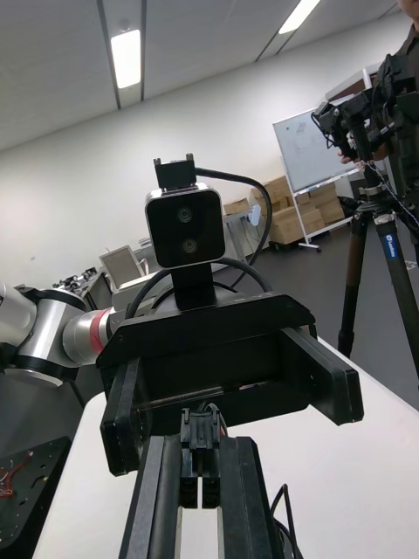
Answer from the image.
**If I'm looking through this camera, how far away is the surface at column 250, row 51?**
4.35 metres

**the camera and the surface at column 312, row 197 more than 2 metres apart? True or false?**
true

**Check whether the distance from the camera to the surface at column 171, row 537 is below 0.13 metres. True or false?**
true

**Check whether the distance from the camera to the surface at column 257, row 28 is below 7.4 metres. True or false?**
true

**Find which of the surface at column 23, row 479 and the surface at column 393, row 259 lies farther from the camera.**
the surface at column 23, row 479

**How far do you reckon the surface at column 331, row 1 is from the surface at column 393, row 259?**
4.47 metres

